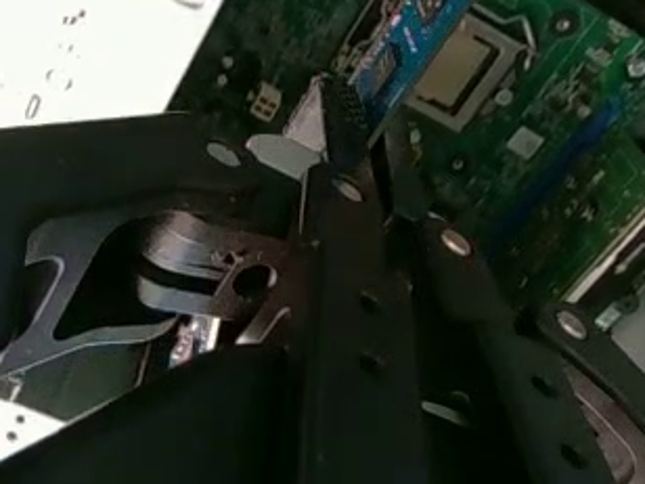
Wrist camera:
distance from the processor socket at x=472, y=80 to pixel x=398, y=363?
around 27.6 centimeters
distance from pixel x=618, y=133 to pixel x=160, y=154?
around 27.2 centimeters
distance from pixel x=346, y=216 to pixel x=507, y=256?
around 27.1 centimeters
distance from pixel x=57, y=233 to pixel x=174, y=474?
around 3.4 centimeters
What's the camera depth reading for pixel x=507, y=256?
around 37.6 centimeters
Find the depth of the processor socket at x=472, y=80.
around 34.9 centimeters
